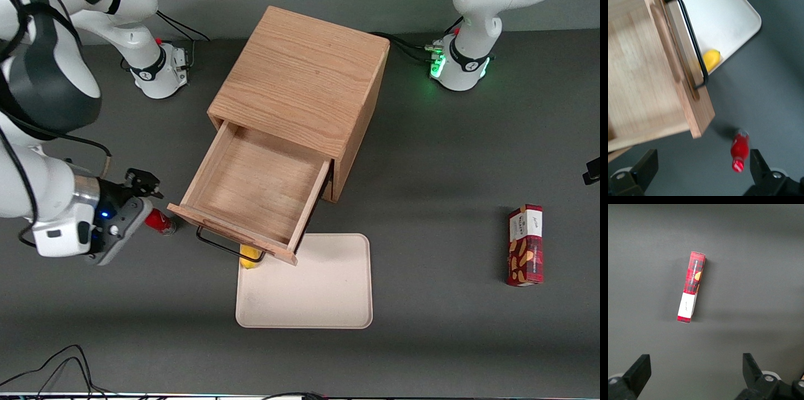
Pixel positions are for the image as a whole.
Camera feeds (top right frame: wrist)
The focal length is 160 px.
The fingertips would draw even with the small red bottle at x=739, y=150 after a forward move of 25cm.
Measured against the claw, the small red bottle at x=739, y=150 lies right.
